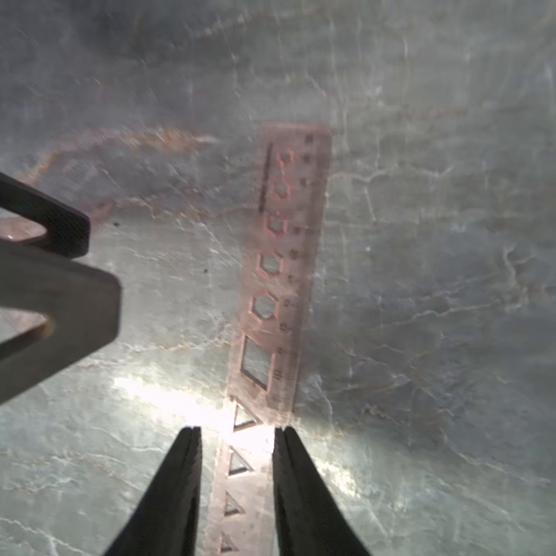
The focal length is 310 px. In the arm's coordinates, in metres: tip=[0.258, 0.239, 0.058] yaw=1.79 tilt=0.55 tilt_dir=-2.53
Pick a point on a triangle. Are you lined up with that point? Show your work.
Triangle: at (239, 466)
Where the gripper would land: (259, 395)
Offset right in the image ≈ -0.009 m
Offset up in the image ≈ -0.031 m
Image right, in the arm's axes = (cos(yaw), sin(yaw)) = (cos(1.79), sin(1.79)) = (-0.217, 0.976)
Image up, in the arm's axes = (-sin(yaw), cos(yaw)) = (-0.976, -0.217)
Move = offset right · image right + offset up · image up = -0.009 · (-0.217, 0.976) + (-0.031) · (-0.976, -0.217) = (0.032, -0.002) m
Goal = tip + move = (0.258, 0.239) + (0.032, -0.002) = (0.290, 0.237) m
Length of the move = √(0.032² + (-0.002)²) = 0.032 m
Lined up (within 0.02 m)? 0.032 ≥ 0.02, so no
